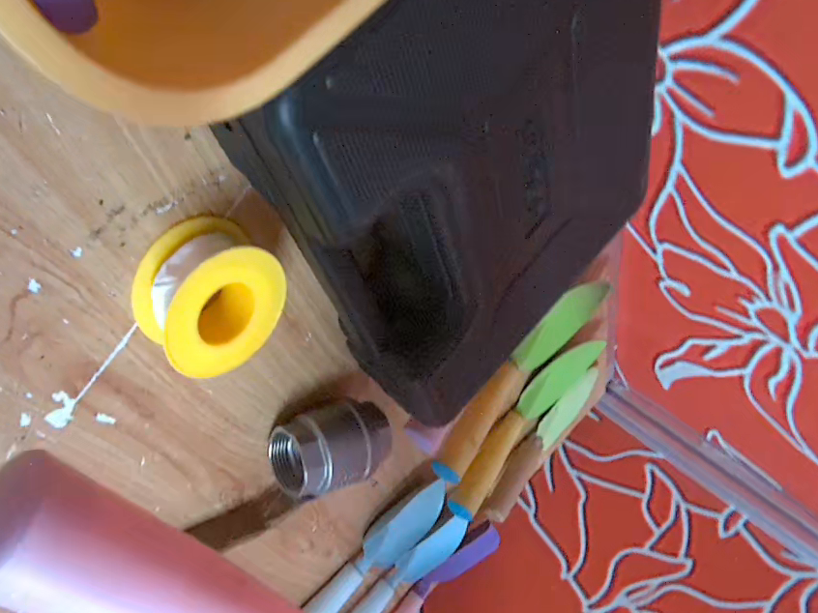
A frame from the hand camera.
### If the pink handle stays put and the metal nut @ x=330, y=448 is nudged sideways toward it, is the metal nut @ x=330, y=448 nudged left or right?
left

### Reading this image like a line of Arabic text, which would you reach first, the metal nut @ x=330, y=448 or the pink handle?
the metal nut

### Is the claim 'the metal nut @ x=330, y=448 is nearer the camera than the pink handle' false?
yes

### A rangefinder aimed at the metal nut @ x=330, y=448 accidentally measured the pink handle instead. Is the resulting reading for the metal nut @ x=330, y=448 too high or too low?
too low

